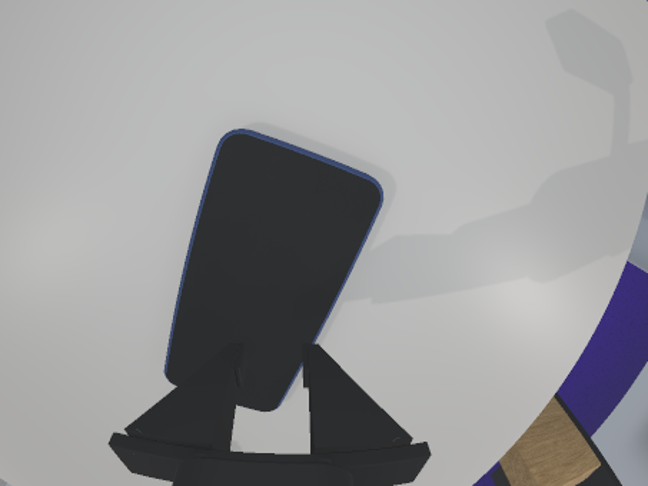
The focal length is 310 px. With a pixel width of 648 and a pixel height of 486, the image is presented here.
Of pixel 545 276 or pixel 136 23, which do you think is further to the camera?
pixel 545 276

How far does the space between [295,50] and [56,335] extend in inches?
9.31

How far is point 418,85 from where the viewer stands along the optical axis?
0.126 meters

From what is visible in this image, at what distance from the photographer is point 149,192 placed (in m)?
0.131

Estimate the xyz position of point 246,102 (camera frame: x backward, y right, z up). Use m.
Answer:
(-0.122, -0.033, 0.061)

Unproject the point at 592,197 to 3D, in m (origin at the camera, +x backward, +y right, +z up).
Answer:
(-0.157, 0.187, 0.030)

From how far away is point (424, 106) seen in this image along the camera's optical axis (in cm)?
13.0

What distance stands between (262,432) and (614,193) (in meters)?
0.319

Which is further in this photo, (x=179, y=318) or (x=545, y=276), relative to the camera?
(x=545, y=276)

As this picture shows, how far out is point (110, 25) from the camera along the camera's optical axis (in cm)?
9.8

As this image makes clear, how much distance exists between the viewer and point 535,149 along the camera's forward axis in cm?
14.2

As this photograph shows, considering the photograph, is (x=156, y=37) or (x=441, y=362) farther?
(x=441, y=362)

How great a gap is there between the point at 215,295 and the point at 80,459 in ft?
1.100

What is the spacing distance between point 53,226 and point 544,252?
0.984ft

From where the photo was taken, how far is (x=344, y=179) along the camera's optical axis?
0.131 metres

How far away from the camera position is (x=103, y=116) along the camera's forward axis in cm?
11.4

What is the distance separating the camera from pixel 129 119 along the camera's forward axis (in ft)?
0.385
